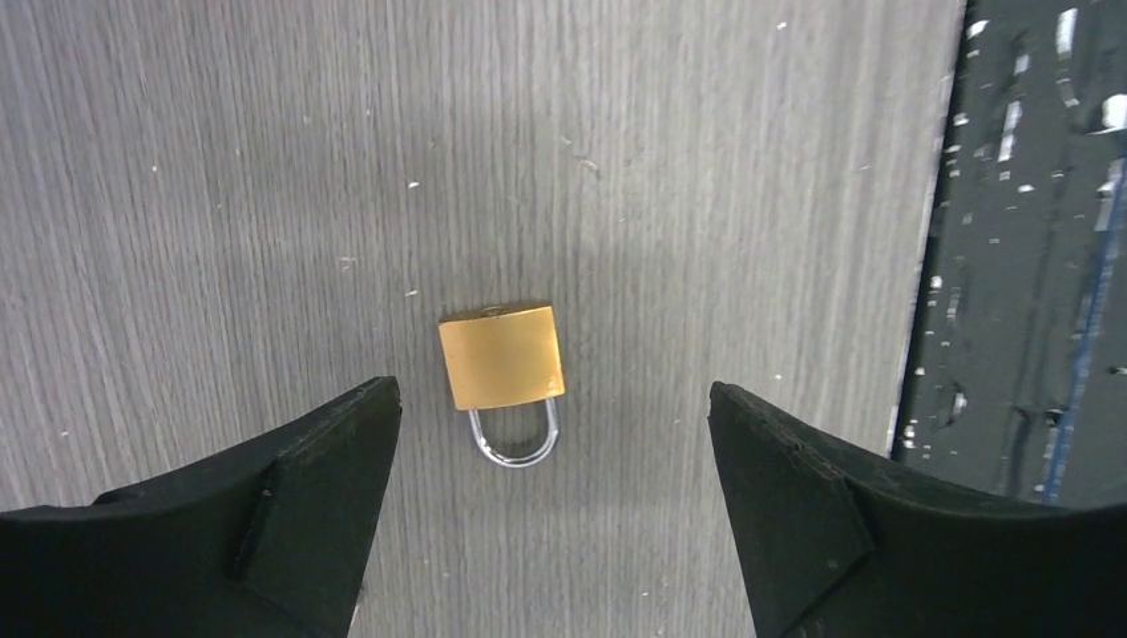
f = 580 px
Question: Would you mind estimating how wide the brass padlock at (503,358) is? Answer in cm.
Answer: ~3.7 centimetres.

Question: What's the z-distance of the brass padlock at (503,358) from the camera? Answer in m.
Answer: ~0.182 metres.

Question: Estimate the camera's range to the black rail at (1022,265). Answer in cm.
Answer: ~19.9 centimetres.

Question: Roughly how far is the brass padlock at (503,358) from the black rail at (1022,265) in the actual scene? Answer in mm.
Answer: ~184 millimetres.

